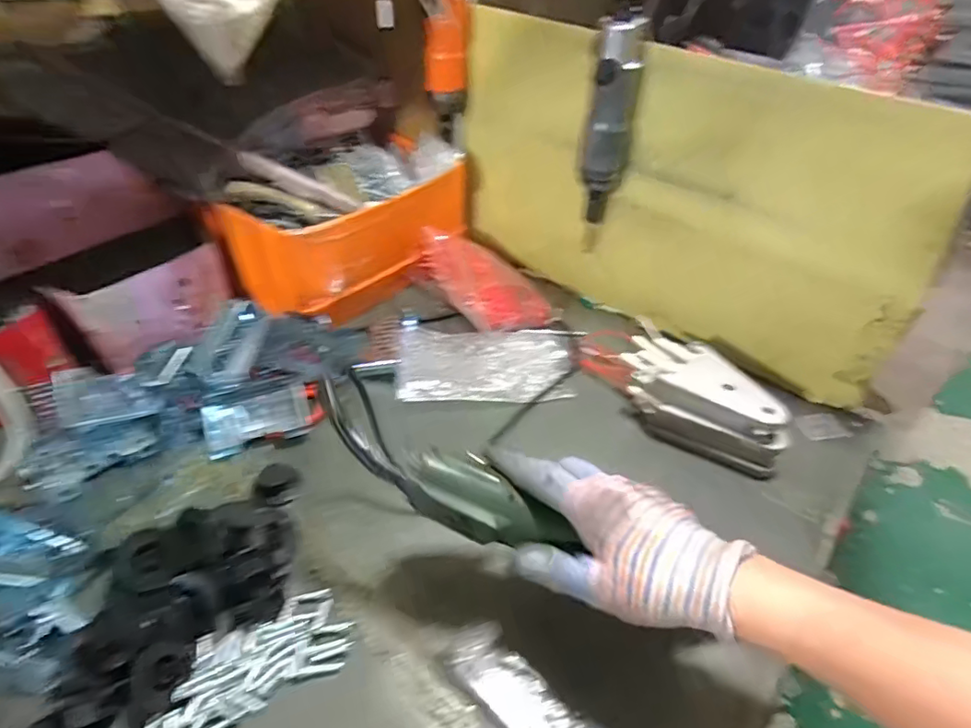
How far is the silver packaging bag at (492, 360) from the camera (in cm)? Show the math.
Opposite edges: (395, 362), (570, 364)
Actual span ≈ 17.3 cm
Apparent span = √((570 - 395)² + (364 - 362)²) = 175 px
Focal length ≈ 550 px
Depth = focal length · actual span / apparent span = 550 · 17.3 / 175 = 54.4 cm
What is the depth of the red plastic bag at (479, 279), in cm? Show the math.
Opposite edges: (425, 228), (543, 326)
Actual span ≈ 16.8 cm
Apparent span = √((543 - 425)² + (326 - 228)²) = 153 px
Depth = focal length · actual span / apparent span = 550 · 16.8 / 153 = 60.4 cm
